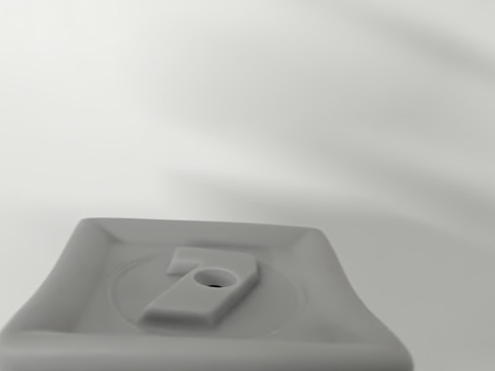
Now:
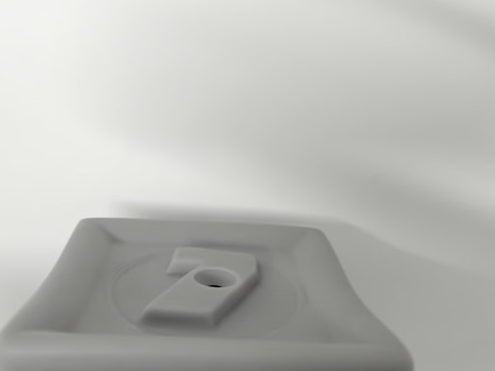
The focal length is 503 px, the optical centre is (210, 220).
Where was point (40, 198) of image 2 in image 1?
[86, 161]
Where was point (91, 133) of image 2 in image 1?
[123, 115]
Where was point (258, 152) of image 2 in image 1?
[239, 128]
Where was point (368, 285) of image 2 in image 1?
[317, 224]
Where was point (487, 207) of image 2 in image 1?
[400, 168]
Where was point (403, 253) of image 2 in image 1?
[342, 201]
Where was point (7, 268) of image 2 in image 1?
[62, 212]
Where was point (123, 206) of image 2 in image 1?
[144, 167]
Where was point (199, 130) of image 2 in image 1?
[198, 113]
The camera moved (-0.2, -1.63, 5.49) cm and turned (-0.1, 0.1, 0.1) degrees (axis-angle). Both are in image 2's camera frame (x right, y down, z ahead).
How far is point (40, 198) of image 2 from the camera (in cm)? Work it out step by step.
Match in image 1: (86, 161)
Lens distortion: small
With the camera's turn undone = (86, 161) rotated by (0.1, -0.1, -0.1) degrees = (85, 160)
Parallax in x = 85 - 40 = 45 px
Pixels from centre = 85 - 210 = -125 px
Depth = (focal length * move right - pixels from centre * move ahead) / parallax = (503 * (-0.2) - (-125) * 5.49) / 45 = (-100.6 - (-686.25)) / 45 = 585.65 / 45 = 13.0 cm
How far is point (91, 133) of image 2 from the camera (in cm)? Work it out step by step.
Match in image 1: (123, 115)
Lens distortion: small
With the camera's turn undone = (123, 115) rotated by (0.1, -0.1, -0.1) degrees = (122, 114)
Parallax in x = 122 - 91 = 31 px
Pixels from centre = 122 - 210 = -88 px
Depth = (focal length * move right - pixels from centre * move ahead) / parallax = (503 * (-0.2) - (-88) * 5.49) / 31 = (-100.6 - (-483.12)) / 31 = 382.52 / 31 = 12.3 cm
